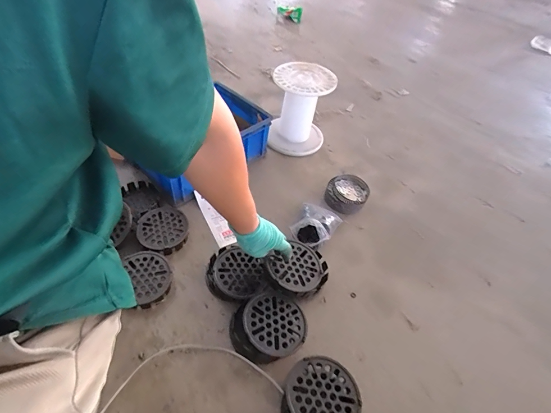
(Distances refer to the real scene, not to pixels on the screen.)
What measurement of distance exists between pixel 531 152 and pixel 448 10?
4.753 feet

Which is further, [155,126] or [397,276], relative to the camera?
[397,276]

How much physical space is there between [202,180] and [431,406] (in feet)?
2.049

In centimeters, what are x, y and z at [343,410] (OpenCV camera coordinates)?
(11.7, 36.3, 58.4)

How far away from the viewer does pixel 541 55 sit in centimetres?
176.7

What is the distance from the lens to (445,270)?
33.62 inches

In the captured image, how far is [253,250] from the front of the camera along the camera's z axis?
23.66 inches

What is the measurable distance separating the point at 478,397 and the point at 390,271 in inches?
11.48

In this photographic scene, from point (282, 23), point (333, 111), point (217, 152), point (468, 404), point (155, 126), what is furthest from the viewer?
point (282, 23)

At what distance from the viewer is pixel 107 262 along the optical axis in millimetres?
338

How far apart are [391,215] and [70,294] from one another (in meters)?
0.853

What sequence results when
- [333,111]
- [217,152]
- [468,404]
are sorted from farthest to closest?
[333,111], [468,404], [217,152]

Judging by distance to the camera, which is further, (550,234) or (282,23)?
(282,23)

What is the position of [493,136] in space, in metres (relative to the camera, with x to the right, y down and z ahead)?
(0.778, -0.256, 1.250)

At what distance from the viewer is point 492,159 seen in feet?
3.794

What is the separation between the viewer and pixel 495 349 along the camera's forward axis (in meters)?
0.736

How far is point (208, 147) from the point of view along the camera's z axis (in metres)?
0.387

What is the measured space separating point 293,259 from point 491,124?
1.010m

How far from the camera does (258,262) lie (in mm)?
763

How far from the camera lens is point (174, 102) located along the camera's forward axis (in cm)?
25.3

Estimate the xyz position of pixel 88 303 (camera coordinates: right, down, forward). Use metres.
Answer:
(-0.185, 0.096, 0.295)

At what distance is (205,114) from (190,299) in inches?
20.80

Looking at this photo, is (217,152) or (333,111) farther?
(333,111)
